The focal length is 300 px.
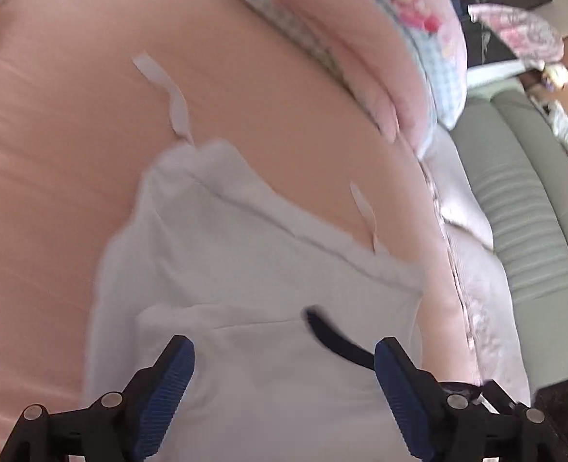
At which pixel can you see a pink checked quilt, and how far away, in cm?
(384, 26), 46.5 cm

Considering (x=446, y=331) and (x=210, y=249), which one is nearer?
(x=210, y=249)

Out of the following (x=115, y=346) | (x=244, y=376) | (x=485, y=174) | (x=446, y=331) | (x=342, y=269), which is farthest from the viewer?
(x=485, y=174)

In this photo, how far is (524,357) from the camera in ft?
2.207

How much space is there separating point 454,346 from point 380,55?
596mm

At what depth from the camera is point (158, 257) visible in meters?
0.178

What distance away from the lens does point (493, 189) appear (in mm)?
972

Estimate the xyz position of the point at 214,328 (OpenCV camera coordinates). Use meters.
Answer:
(-0.046, 0.062, 0.182)

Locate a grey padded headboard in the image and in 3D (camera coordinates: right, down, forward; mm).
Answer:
(539, 269), at (891, 103, 746)

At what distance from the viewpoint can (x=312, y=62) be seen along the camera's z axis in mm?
552

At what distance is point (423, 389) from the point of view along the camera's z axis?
7.2 cm

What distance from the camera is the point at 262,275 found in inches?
8.87

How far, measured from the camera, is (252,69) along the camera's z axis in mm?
370

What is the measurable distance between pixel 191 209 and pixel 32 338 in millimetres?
141

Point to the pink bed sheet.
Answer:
(22,220)

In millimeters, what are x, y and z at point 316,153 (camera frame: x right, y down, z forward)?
(42, -103, 382)

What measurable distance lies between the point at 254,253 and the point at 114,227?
107 mm

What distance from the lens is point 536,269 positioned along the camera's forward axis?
29.68 inches

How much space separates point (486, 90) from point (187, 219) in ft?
5.321

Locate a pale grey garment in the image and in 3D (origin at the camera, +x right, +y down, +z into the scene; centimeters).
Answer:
(249, 278), at (-2.6, 3.5, 21.6)

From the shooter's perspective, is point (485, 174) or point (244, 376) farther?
point (485, 174)
